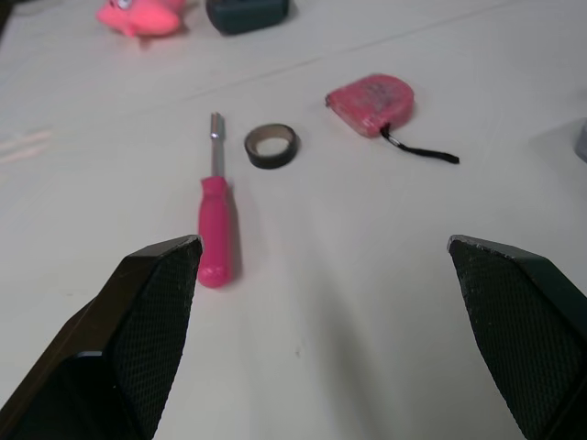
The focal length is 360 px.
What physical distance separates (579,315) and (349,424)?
5.44 inches

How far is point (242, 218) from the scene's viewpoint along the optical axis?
0.257 meters

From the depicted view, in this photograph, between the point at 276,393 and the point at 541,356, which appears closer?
the point at 541,356

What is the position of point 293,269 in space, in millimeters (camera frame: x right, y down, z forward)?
(-1, 32, 227)

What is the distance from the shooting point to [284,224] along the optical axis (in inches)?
9.82

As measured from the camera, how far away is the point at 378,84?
0.300 meters

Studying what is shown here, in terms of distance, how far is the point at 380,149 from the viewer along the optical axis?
28.1 cm

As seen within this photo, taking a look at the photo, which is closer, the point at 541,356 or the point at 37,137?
the point at 541,356

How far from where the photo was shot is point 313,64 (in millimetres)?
373

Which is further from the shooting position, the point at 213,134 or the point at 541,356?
the point at 213,134

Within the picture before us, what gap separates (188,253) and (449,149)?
0.238 meters

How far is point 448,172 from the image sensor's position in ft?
0.840

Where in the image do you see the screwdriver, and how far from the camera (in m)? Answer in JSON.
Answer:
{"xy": [216, 211], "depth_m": 0.239}

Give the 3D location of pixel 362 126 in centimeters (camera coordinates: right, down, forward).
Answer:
(5.4, -7.4, 28.4)

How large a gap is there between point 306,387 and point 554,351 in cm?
14.2

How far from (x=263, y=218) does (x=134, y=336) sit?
194 millimetres

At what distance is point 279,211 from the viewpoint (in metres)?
0.257

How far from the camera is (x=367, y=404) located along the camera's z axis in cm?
17.2
